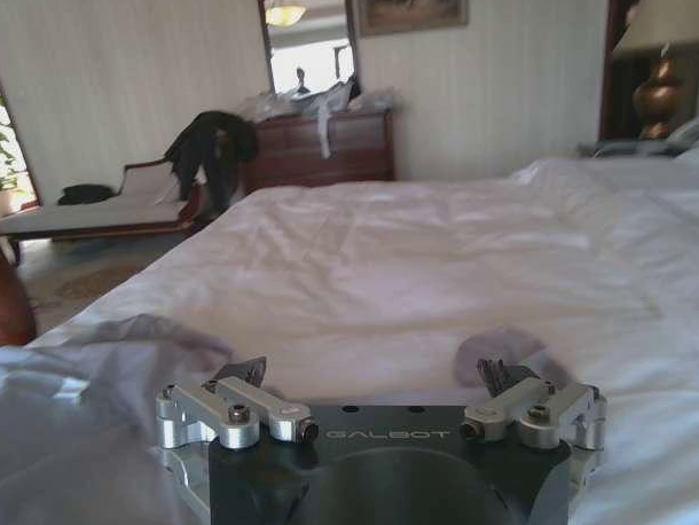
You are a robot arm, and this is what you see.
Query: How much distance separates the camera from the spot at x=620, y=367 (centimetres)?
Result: 53.0 centimetres
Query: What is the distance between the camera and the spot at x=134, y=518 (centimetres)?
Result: 41.8 centimetres
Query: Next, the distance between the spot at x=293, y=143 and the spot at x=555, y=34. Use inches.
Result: 82.3 inches
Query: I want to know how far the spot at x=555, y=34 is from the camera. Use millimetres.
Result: 3284 millimetres
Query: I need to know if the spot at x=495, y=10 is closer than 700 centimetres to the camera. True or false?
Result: True
